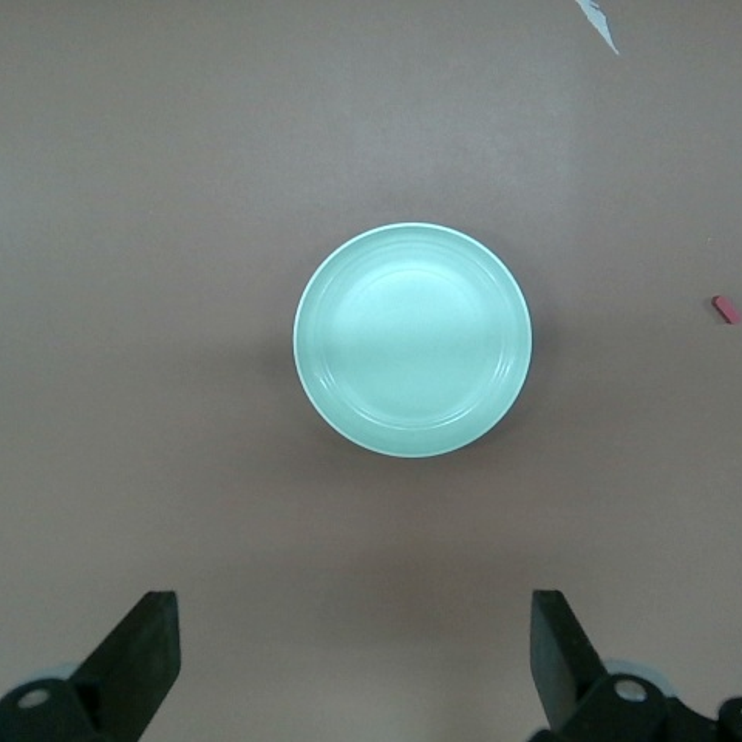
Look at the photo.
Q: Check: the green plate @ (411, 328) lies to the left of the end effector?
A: nope
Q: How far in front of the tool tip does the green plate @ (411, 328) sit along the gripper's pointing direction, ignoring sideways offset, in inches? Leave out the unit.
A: 14.0
